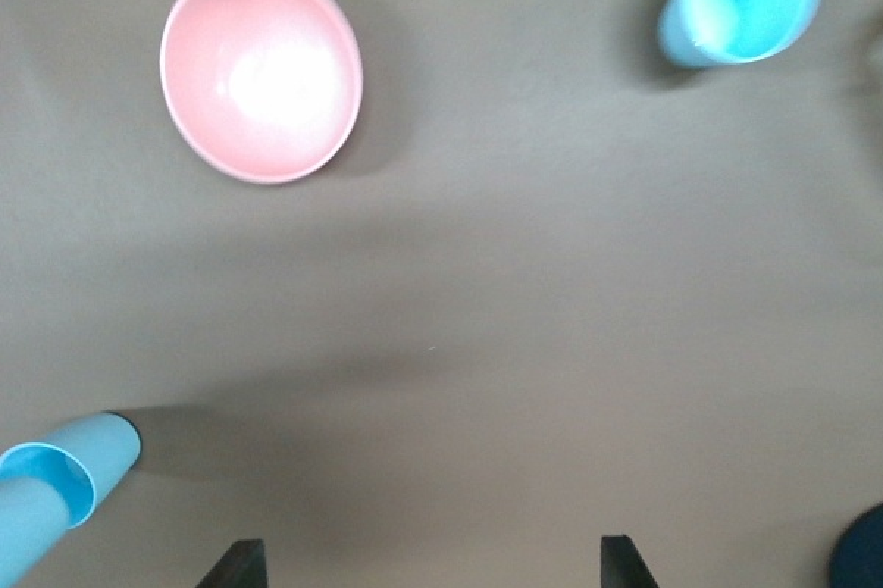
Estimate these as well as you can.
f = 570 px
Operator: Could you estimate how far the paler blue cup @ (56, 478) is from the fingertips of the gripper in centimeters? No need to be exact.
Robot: 43
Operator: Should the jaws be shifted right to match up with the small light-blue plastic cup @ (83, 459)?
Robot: No.
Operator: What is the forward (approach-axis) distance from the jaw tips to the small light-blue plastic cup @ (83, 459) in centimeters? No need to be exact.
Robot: 26
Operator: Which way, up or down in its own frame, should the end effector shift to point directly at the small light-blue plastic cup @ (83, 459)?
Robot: down
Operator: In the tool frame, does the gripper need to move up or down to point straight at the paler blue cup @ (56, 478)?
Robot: down
